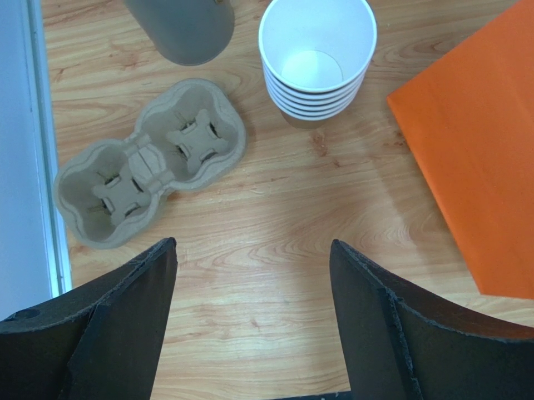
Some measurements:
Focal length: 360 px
Should a stitched panorama frame go on the left or right edge to reveal more space on the moulded pulp cup carrier's side of the gripper? Answer in JSON. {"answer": "left"}
Which side of the moulded pulp cup carrier do I put my fingers on to slide it closer to the gripper, left or right, in the camera view? Answer in JSON. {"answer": "left"}
